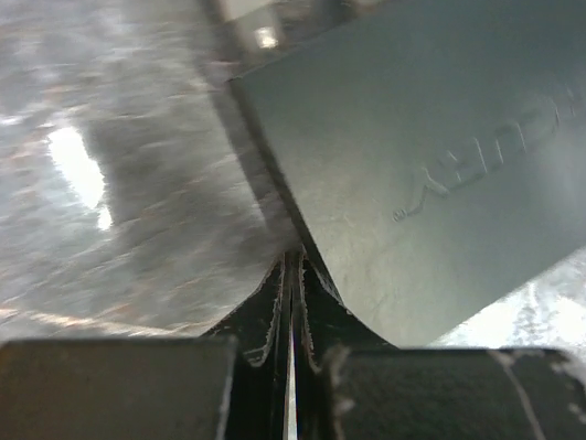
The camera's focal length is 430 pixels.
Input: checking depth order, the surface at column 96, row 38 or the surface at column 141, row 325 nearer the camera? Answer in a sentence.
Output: The surface at column 96, row 38 is nearer the lens.
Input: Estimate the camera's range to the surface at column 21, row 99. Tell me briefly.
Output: 11.3 cm.
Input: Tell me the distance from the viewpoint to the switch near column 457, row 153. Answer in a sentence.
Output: It's 13.3 cm away.
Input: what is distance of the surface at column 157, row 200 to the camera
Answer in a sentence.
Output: That's 13.3 cm.
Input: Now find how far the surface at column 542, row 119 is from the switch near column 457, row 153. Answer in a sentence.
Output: That's roughly 3.2 cm.
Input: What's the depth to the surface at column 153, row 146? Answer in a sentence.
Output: It's roughly 12.7 cm from the lens.
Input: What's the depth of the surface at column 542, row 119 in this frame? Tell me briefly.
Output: Depth: 13.7 cm.
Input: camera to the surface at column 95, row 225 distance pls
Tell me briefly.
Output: 13.0 cm.
